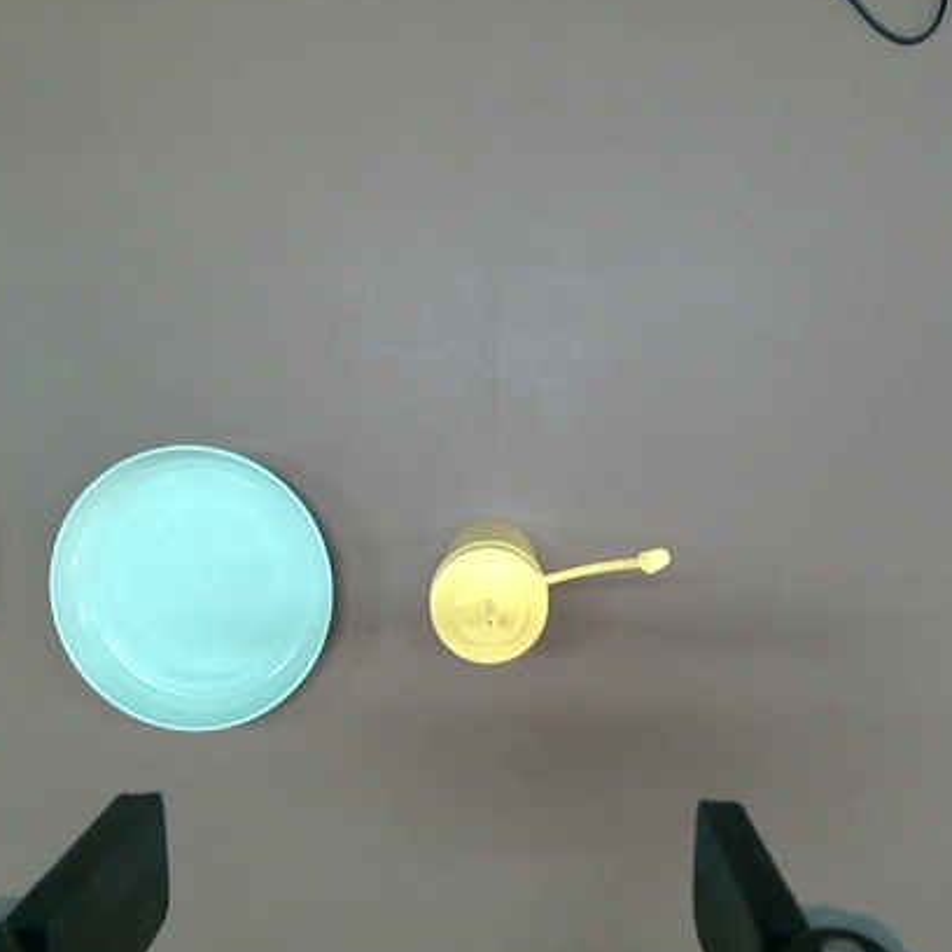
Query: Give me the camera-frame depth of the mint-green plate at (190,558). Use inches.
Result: 25.1 in.
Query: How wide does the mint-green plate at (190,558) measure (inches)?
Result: 7.8 in.
